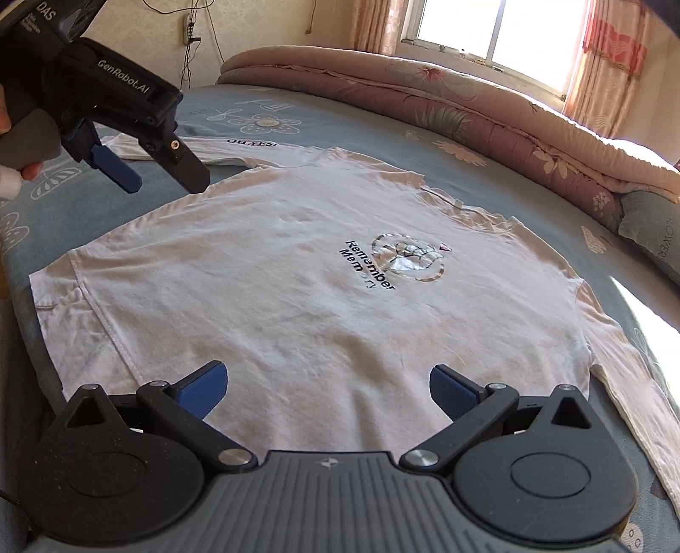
I need the actual distance from the point at (x=422, y=30) to the point at (x=245, y=83), not the on-screen one. (Unit: mm) No need to be exact.
Approximately 1835 mm.

Range to the point at (x=364, y=224)? (Unit: mm) No need to be exact.
Approximately 349 mm.

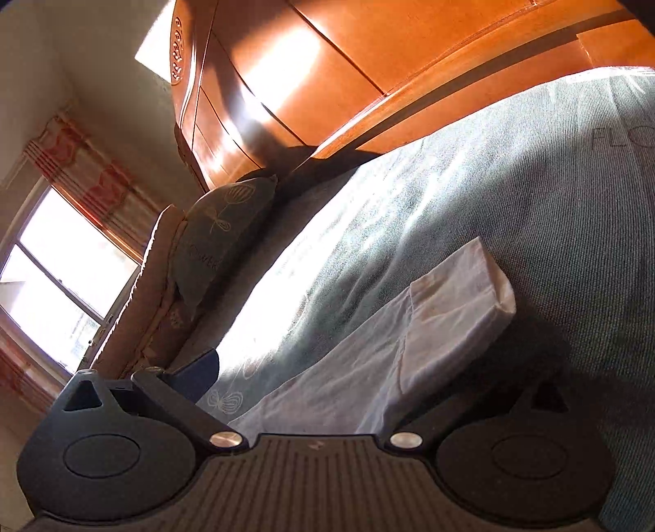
I need the actual distance from the point at (x=84, y=247) to the point at (x=75, y=333), not the on-screen one. (Unit: mm) No need to be exact.
Approximately 751 mm.

Range to the point at (x=374, y=167)? (Unit: mm) No need to be exact.
Approximately 414 mm.

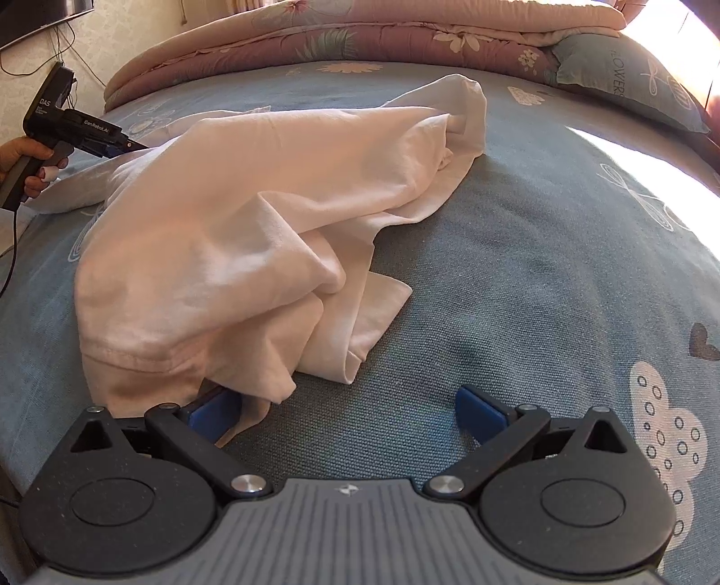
I need the actual distance from the point at (x=161, y=51) to the point at (x=261, y=124), not the on-screen one. (Unit: mm) No need to be exact.
Approximately 1248 mm.

Range to the point at (x=261, y=124)? (Unit: mm) No need to be exact.
Approximately 153 mm.

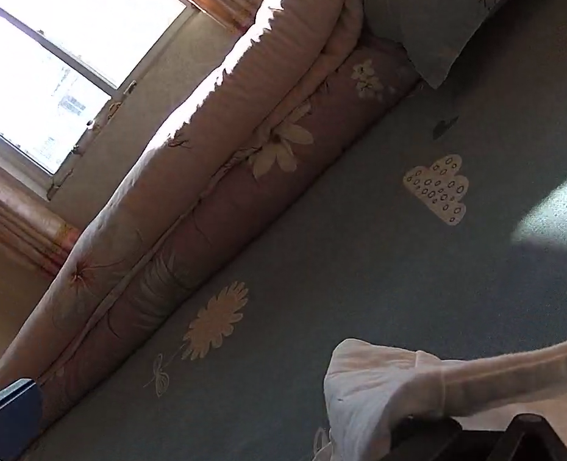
I need the actual distance from the point at (x=505, y=58) to the point at (x=86, y=184), not the on-screen one. (Unit: mm) No need to be exact.
Approximately 2270 mm.

Range to the point at (x=86, y=184)? (Unit: mm) No need to be exact.
Approximately 2324 mm.

